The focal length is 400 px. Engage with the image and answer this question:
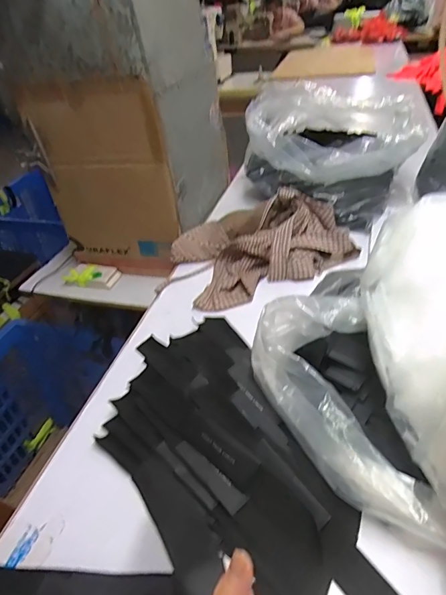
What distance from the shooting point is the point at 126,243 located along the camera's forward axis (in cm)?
91.8

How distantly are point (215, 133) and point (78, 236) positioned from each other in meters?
0.418

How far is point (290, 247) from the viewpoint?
2.544 ft

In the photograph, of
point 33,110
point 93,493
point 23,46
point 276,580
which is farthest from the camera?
point 33,110

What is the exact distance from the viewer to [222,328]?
2.209 feet

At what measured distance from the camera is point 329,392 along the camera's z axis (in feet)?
1.519

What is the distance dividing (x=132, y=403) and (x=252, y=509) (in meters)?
0.212

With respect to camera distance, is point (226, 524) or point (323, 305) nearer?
point (226, 524)

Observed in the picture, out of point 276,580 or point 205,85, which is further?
point 205,85

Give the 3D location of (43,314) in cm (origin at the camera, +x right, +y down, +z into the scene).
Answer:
(-69.7, 6.6, 156.9)

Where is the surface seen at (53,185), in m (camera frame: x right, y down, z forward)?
(-0.368, -0.244, 0.878)

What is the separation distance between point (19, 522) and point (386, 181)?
93.1cm

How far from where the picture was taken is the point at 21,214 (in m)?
2.104

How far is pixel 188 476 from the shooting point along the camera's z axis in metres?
0.467

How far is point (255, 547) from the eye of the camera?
16.13 inches

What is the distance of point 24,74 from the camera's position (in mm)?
735

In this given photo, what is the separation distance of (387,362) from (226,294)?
364 mm

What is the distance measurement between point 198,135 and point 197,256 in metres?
0.284

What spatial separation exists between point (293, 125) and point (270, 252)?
0.485m

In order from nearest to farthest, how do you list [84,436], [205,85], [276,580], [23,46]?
1. [276,580]
2. [84,436]
3. [23,46]
4. [205,85]

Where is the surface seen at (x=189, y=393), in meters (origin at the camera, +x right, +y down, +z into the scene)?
(-0.042, 0.122, 0.512)

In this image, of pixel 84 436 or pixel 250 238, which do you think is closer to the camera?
pixel 84 436

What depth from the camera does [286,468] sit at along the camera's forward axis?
44.7 centimetres
